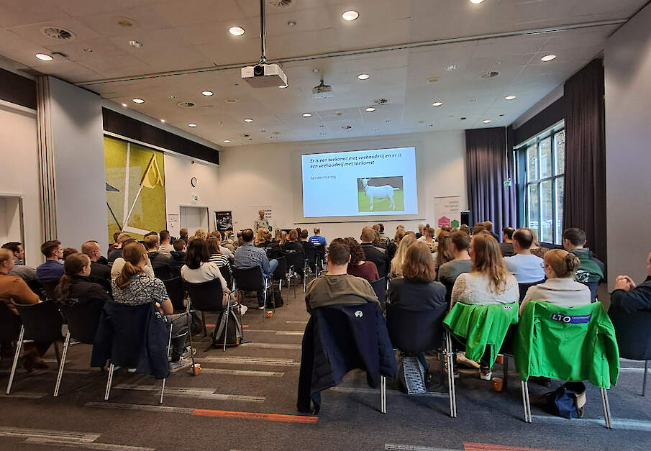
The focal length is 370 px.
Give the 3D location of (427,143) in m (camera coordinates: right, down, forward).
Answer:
(3.35, -2.69, 11.98)

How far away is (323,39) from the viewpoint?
17.9 feet

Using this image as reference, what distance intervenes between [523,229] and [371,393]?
2151mm

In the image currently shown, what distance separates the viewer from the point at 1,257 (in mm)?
3363

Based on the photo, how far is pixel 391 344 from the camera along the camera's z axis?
275 centimetres

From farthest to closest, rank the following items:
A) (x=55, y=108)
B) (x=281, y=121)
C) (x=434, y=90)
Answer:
(x=281, y=121) > (x=434, y=90) > (x=55, y=108)

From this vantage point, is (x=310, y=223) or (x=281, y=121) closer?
(x=281, y=121)

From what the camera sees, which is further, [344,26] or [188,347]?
[344,26]

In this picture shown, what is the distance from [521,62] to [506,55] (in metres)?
0.57

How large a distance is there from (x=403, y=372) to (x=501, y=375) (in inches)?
37.7

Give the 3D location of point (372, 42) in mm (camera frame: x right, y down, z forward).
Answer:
(720, -2815, 5629)

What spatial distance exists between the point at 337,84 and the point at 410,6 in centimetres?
286

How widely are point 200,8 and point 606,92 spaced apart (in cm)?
614

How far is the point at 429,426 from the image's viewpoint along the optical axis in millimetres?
2492

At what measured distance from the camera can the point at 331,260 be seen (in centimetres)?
271

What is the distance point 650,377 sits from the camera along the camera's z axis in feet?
10.4

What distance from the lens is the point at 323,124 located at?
413 inches

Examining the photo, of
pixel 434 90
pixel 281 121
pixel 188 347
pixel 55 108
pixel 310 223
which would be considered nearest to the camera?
pixel 188 347

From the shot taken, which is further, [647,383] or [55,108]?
[55,108]

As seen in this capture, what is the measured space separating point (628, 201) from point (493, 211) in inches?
248

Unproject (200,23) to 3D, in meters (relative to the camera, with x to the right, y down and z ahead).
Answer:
(-1.67, -2.70, 4.88)

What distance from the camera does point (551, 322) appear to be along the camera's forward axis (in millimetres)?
2396

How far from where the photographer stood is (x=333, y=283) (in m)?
2.57
